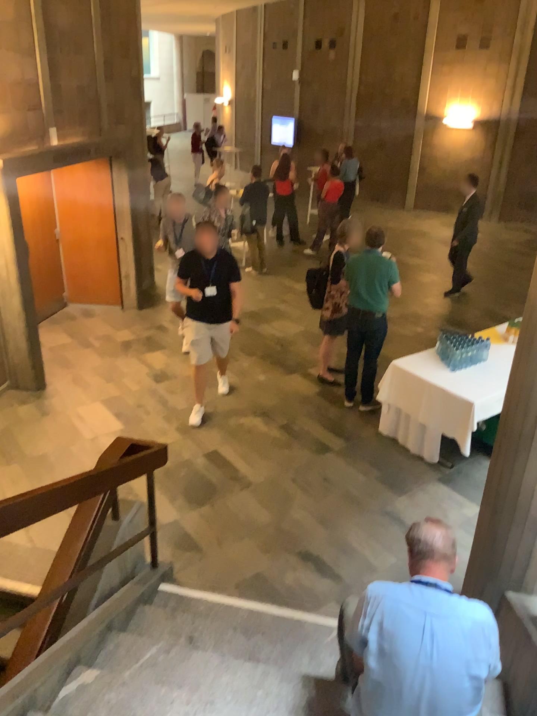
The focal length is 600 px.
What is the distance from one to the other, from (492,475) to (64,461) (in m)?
3.20

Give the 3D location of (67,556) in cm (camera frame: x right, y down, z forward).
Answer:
(-92, 95, 274)

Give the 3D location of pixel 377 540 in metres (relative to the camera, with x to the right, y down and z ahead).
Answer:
(0.79, 1.35, 4.25)

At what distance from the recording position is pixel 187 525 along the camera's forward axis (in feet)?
14.2

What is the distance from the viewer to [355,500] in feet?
15.3

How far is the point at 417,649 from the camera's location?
203cm

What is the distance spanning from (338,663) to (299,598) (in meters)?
1.53

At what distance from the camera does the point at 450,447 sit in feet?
16.3

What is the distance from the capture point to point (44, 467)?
15.1ft

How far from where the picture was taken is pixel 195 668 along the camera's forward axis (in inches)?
110

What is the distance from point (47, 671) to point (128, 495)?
137cm

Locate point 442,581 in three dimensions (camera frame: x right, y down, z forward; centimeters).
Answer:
(66, 87, 224)

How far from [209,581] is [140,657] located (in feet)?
3.38

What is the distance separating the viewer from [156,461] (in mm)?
3387

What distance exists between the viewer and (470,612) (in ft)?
6.90

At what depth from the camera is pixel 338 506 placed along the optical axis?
459 centimetres
